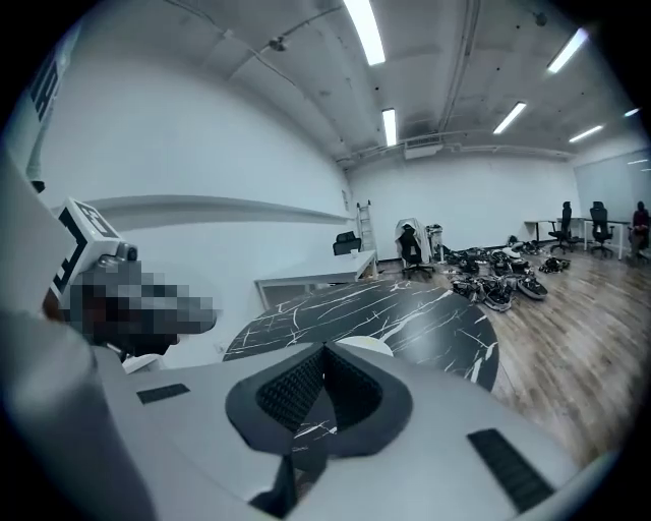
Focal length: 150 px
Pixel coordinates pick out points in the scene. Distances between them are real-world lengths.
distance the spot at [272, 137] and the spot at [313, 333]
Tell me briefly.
roughly 219 cm

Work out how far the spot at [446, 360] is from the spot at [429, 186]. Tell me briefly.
approx 455 cm

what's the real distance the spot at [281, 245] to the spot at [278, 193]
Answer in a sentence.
The distance is about 60 cm.

